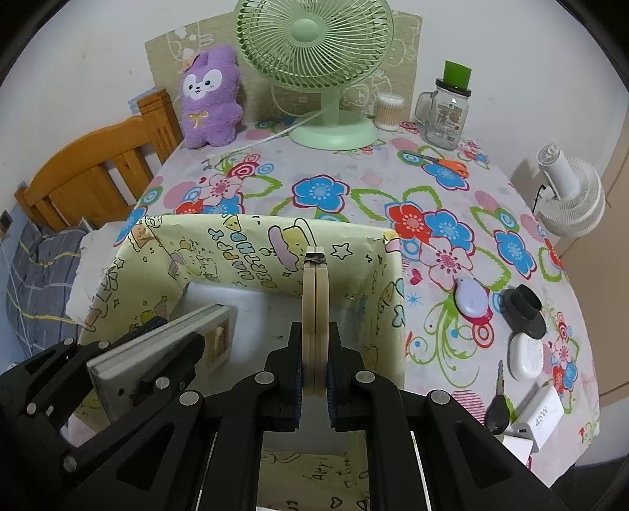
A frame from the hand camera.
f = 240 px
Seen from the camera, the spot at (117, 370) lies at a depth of 3 inches.
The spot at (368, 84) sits 16 inches from the camera.
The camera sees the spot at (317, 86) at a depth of 11 inches.
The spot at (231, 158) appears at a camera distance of 15 inches.
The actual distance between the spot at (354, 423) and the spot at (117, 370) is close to 4 inches.
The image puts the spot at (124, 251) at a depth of 6 inches.
